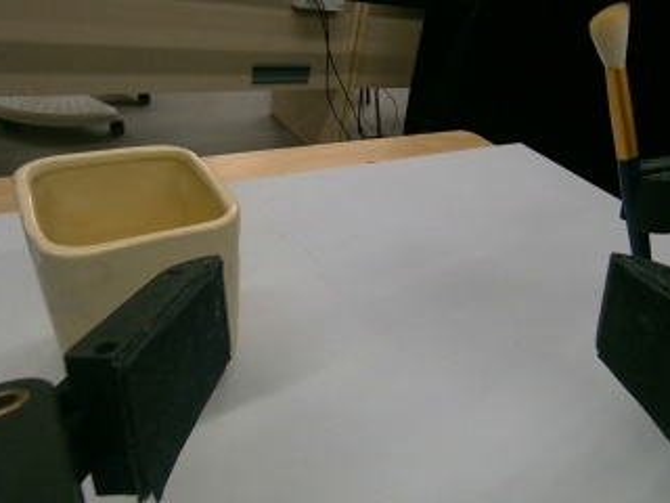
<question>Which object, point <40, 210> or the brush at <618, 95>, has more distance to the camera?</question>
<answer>Point <40, 210> is the farther one.</answer>
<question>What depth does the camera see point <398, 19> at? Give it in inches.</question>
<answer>64.1 in or so.</answer>
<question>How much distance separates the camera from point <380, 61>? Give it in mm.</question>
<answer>The depth is 1695 mm.</answer>
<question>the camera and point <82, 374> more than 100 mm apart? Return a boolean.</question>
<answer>False</answer>
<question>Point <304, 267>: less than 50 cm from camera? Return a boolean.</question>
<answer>True</answer>
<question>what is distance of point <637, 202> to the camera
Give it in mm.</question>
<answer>Somewhere near 169 mm.</answer>
